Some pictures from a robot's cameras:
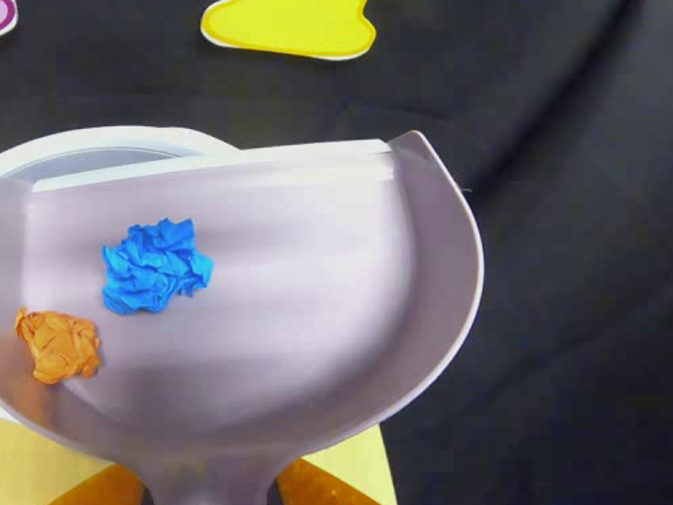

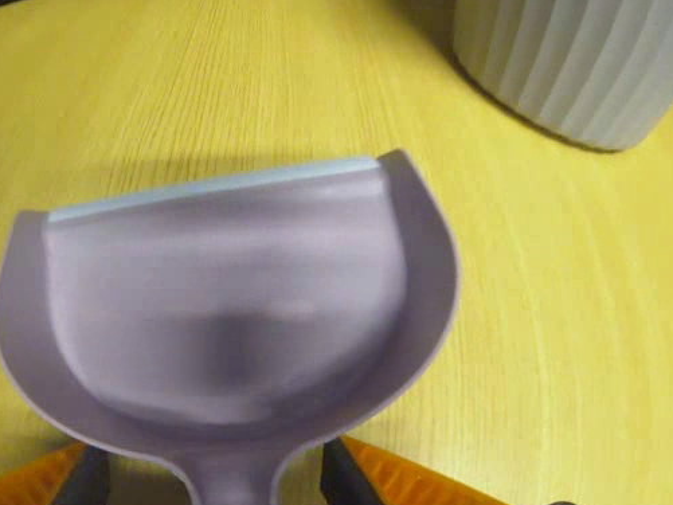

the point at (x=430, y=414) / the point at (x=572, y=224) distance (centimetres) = 16.0
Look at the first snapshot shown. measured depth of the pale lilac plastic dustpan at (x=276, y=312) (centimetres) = 16.9
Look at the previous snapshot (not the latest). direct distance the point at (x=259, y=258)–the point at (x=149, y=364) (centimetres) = 6.7
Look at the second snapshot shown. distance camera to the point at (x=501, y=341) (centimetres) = 20.2
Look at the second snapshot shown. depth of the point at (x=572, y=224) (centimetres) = 24.4
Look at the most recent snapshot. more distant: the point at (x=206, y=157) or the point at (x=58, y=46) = point at (x=58, y=46)
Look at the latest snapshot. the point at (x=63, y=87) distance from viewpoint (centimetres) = 27.3
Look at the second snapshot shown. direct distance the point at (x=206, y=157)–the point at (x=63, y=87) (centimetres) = 16.6
